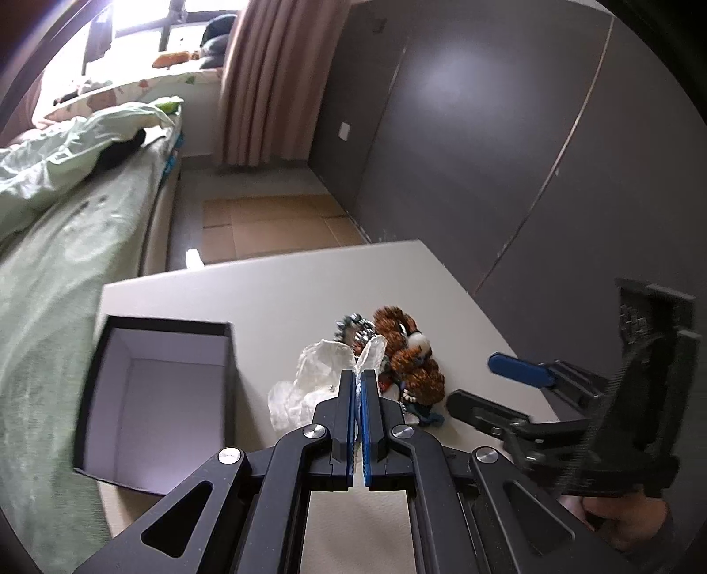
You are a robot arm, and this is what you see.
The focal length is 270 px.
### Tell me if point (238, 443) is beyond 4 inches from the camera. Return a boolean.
true

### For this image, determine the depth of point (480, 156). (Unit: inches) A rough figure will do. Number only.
23

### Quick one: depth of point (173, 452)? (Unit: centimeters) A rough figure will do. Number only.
14

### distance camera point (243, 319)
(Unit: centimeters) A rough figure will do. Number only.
23

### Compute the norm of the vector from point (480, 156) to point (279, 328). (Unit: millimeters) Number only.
684

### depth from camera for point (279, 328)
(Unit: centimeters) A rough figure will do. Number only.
24

